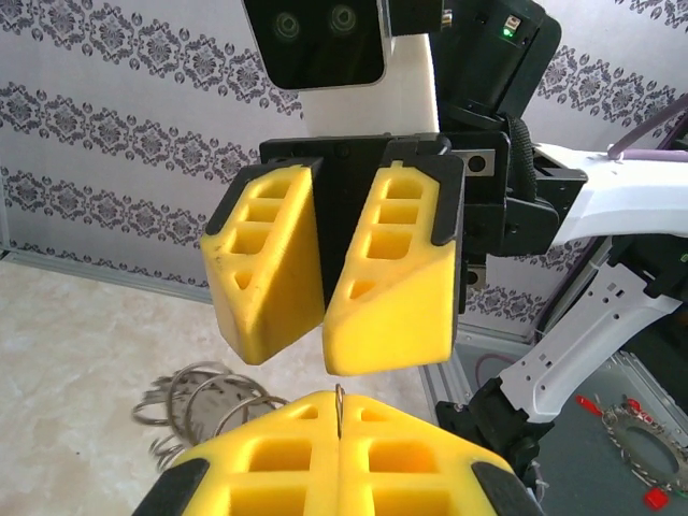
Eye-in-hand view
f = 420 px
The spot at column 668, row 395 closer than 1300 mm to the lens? Yep
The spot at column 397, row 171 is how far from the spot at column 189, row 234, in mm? 652 mm
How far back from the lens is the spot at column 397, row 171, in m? 0.126 m
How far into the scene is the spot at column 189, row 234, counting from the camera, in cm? 72.0 cm
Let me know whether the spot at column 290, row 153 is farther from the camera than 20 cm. Nope
